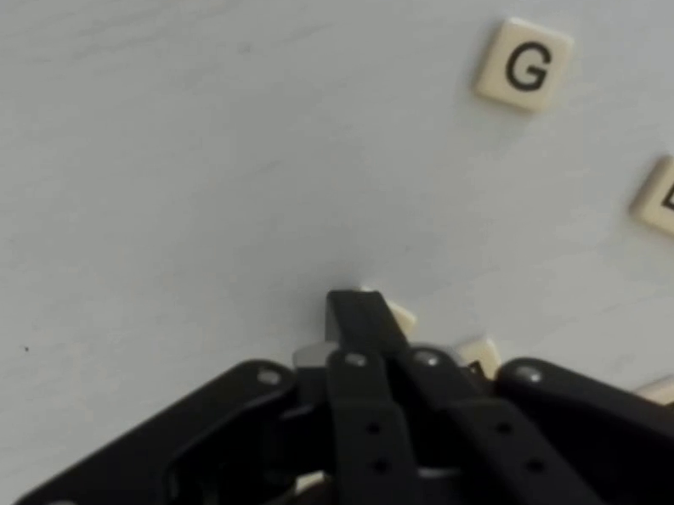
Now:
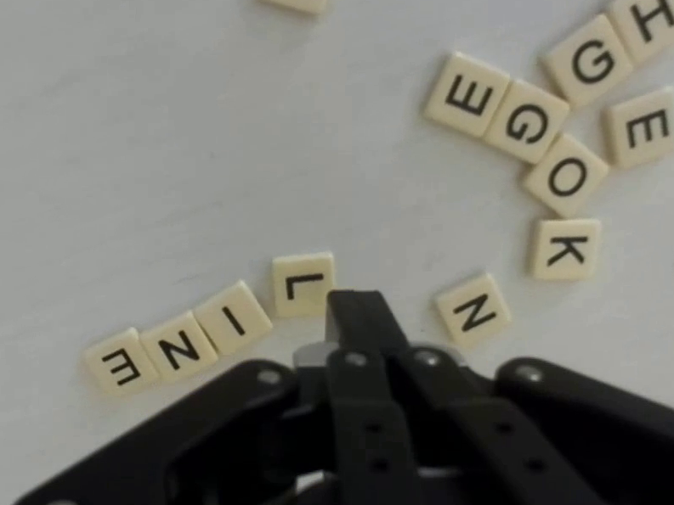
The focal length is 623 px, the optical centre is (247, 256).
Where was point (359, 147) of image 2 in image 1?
[562, 245]
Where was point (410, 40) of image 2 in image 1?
[630, 140]
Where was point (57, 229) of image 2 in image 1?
[240, 316]
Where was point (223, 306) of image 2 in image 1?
hidden
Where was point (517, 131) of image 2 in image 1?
out of view
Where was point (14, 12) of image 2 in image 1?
[227, 98]
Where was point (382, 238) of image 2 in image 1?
[575, 337]
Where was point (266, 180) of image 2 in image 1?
[462, 274]
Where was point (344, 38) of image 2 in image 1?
[562, 136]
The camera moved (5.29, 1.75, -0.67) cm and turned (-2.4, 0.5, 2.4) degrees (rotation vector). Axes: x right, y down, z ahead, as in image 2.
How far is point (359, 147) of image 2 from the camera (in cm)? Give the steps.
In image 1: (562, 245)
Lens distortion: small
Without the rotation = (562, 245) rotated by (2.4, -0.5, -2.4) degrees = (555, 206)
Shift in x = 555 - 359 = 196 px
Pixels from centre = 555 - 247 = 308 px
Depth = (focal length * move right - pixels from centre * move ahead) / shift = (623 * 5.29 - 308 * (-0.67)) / 196 = (3295.67 - (-206.36)) / 196 = 3502.03 / 196 = 17.9 cm
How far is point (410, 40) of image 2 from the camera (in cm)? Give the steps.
In image 1: (630, 140)
Lens distortion: small
Without the rotation = (630, 140) rotated by (2.4, -0.5, -2.4) degrees = (620, 98)
Shift in x = 620 - 410 = 210 px
Pixels from centre = 620 - 247 = 373 px
Depth = (focal length * move right - pixels from centre * move ahead) / shift = (623 * 5.29 - 373 * (-0.67)) / 210 = (3295.67 - (-249.91)) / 210 = 3545.58 / 210 = 16.9 cm
